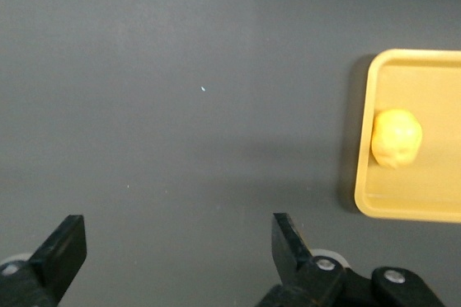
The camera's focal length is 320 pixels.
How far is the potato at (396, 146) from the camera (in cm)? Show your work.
Real size ≈ 8.8 cm
Edge pixels: (394, 168), (400, 109)
Size in pixels = √((400 − 394)² + (168 − 109)²) = 59 px
Depth = focal length × real size / size in pixels = 320 × 8.8 / 59 = 47.7 cm
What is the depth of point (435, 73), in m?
0.490
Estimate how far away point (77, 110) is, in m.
0.540
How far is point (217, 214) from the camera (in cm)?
55.1
